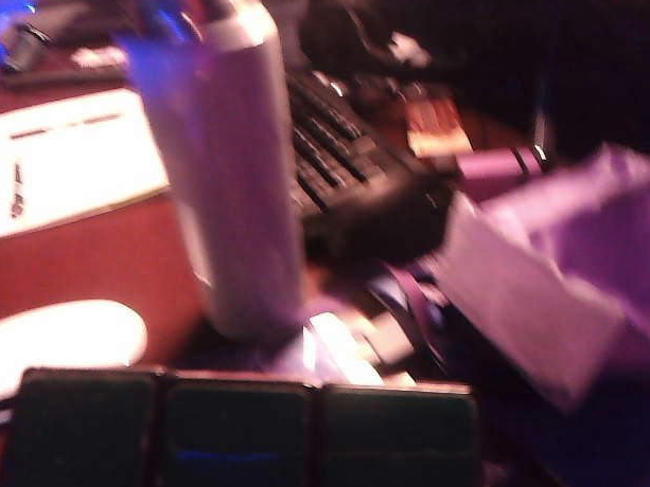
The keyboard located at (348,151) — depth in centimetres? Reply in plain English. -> Roughly 41.0 centimetres from the viewpoint.
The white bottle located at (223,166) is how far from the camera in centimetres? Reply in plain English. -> About 21.9 centimetres from the camera.
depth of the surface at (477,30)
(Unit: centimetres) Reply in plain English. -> It's 59.9 centimetres away.
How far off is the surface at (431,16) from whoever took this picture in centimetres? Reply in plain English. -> Roughly 64.8 centimetres.
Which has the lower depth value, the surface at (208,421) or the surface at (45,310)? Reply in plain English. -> The surface at (208,421) sits closer.
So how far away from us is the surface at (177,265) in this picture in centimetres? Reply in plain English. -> It's about 36.2 centimetres away.
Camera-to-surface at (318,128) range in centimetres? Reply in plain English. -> 45.5 centimetres from the camera.
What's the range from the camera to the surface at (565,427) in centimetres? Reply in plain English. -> 22.4 centimetres, roughly.
